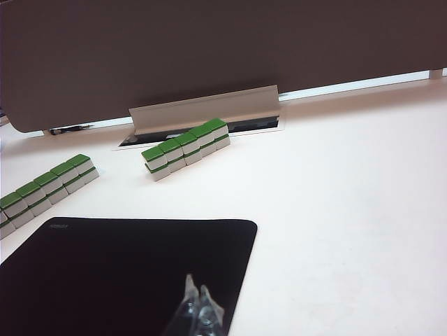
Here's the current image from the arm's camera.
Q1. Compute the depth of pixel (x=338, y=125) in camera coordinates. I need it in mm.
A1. ~587 mm

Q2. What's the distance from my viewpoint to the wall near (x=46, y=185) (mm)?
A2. ~562 mm

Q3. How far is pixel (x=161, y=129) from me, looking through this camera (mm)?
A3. ~778 mm

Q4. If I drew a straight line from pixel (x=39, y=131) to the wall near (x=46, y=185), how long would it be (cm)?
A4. ~53.5 cm

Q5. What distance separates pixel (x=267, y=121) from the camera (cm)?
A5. ~67.2 cm

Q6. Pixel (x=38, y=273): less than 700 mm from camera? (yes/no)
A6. yes

